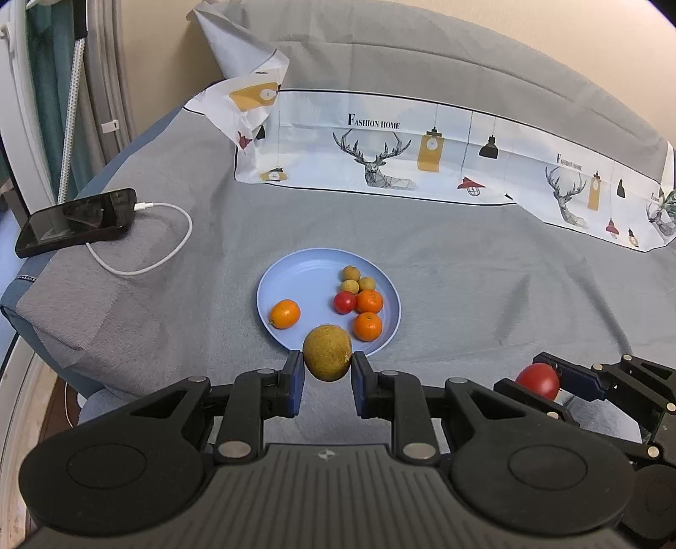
Could you estimate how far pixel (109, 272) is from the camera in cm?
=> 24.5 cm.
Compared to pixel (375, 295), how much farther from the lens is pixel (553, 112) in cm?
=> 18.1 cm.
please estimate depth for pixel (486, 224)
In cm, please.
=> 62.1 cm.
depth from camera for pixel (303, 414)
In cm, please.
=> 33.2 cm.
